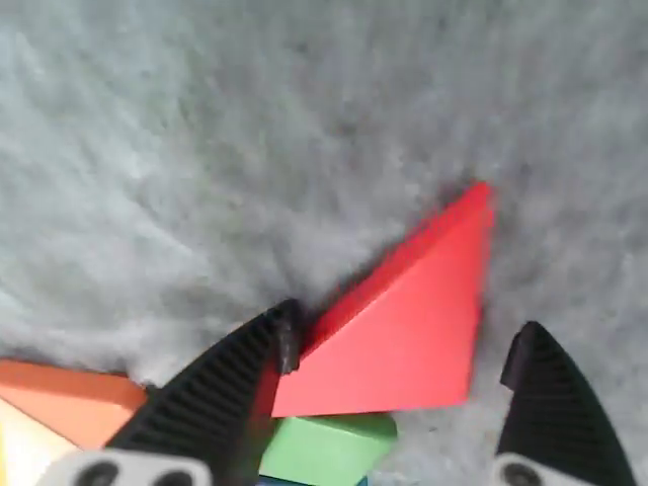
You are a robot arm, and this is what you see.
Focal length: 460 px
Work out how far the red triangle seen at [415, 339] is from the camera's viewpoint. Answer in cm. Maybe 11.3 centimetres.
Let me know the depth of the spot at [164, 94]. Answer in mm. The spot at [164, 94] sits about 85 millimetres away.
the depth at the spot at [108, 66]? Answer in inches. It's roughly 3.2 inches from the lens.
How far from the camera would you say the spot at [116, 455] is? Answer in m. Around 0.072 metres.
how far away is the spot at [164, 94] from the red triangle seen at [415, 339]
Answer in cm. I'd say 7.8 centimetres.
